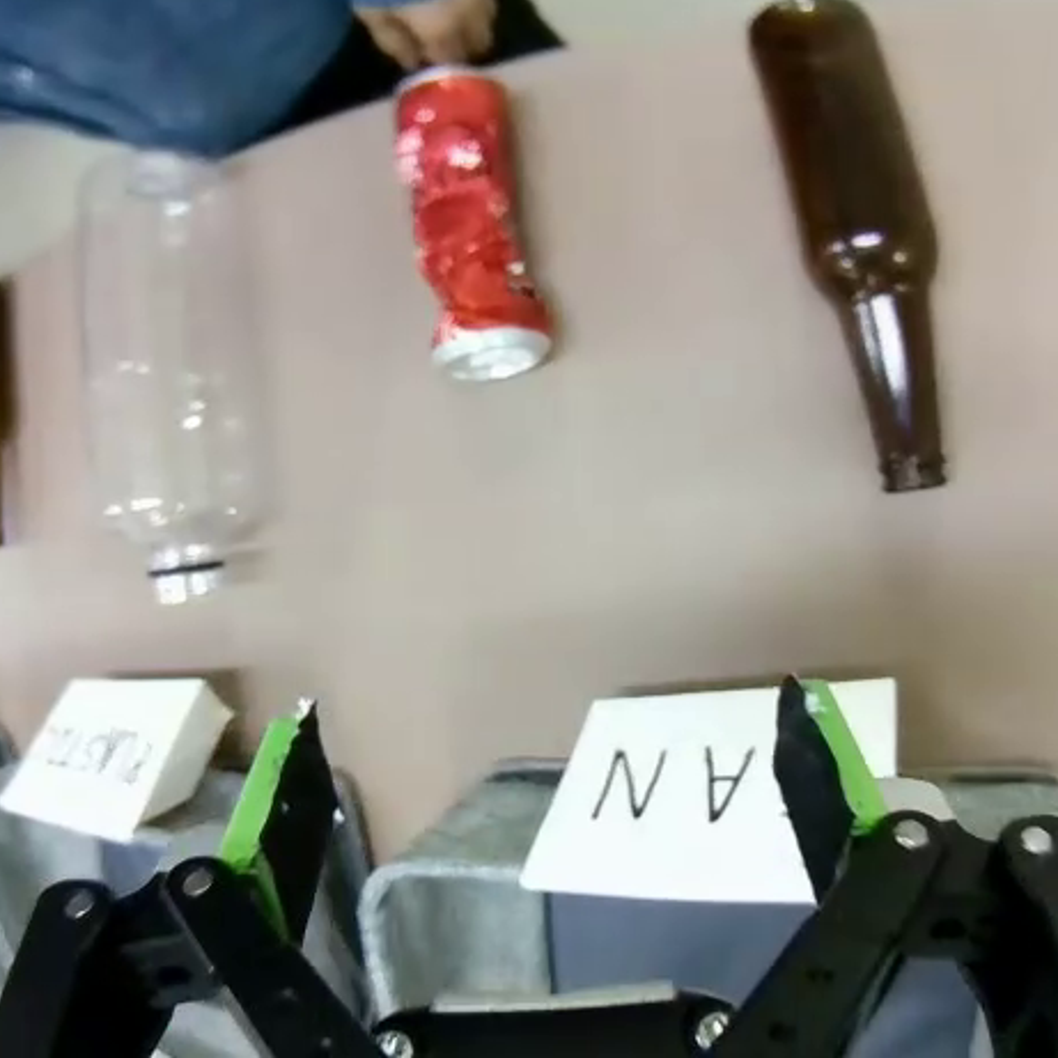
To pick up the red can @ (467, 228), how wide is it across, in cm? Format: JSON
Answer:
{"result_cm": 4.3}
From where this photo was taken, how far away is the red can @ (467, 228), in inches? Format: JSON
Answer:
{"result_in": 13.0}
